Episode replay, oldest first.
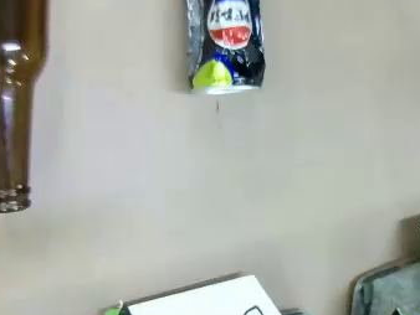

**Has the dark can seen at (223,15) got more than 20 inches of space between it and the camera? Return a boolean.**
false

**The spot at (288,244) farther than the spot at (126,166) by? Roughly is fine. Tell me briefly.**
3 inches more distance.

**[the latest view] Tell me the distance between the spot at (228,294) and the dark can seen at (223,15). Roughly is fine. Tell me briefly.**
Looks like 8 inches.

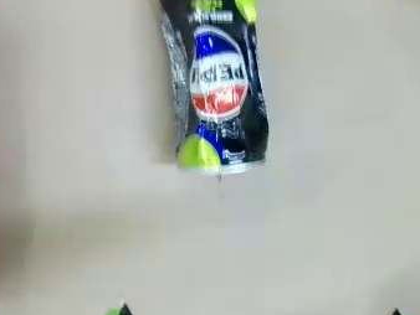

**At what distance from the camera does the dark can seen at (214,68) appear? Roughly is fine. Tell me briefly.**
9 inches, roughly.

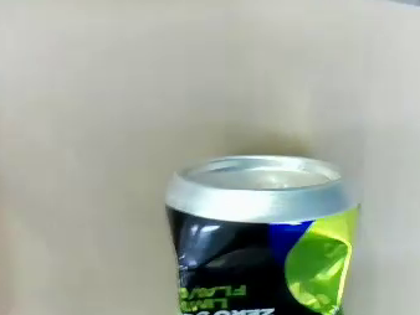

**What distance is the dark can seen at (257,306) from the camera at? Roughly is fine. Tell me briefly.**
Around 4 inches.

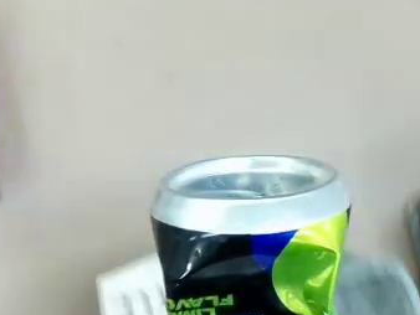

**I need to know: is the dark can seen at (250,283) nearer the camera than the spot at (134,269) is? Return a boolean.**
true

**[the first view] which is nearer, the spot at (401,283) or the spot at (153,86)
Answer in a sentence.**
It's the spot at (153,86).

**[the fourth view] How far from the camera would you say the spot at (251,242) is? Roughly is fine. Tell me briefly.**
Somewhere near 4 inches.

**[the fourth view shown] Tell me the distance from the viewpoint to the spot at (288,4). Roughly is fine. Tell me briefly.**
Looks like 15 inches.

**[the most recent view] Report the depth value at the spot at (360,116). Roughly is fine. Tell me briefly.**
Somewhere near 15 inches.

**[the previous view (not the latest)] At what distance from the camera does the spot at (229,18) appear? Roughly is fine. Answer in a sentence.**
The depth is 5 inches.

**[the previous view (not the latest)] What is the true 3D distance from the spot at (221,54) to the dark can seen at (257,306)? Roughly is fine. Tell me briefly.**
Straight line: 3 inches.

